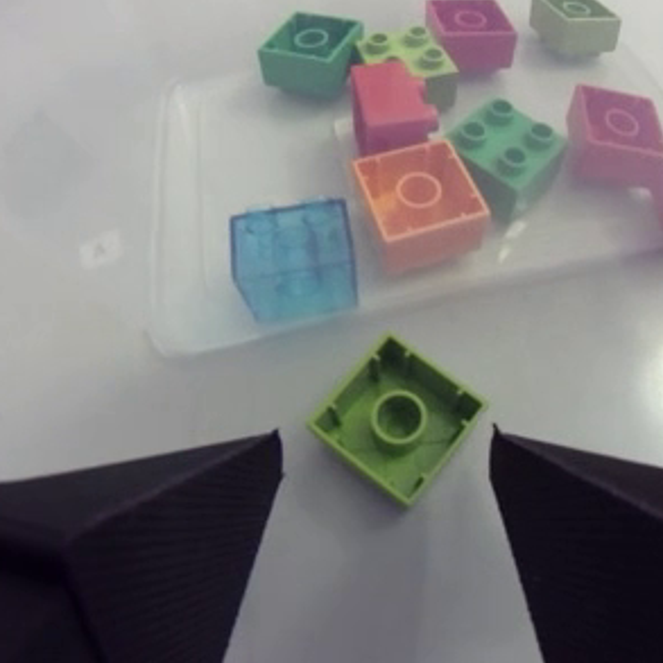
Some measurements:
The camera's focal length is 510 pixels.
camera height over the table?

5.5 inches

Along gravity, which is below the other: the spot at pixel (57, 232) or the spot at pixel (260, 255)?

the spot at pixel (57, 232)

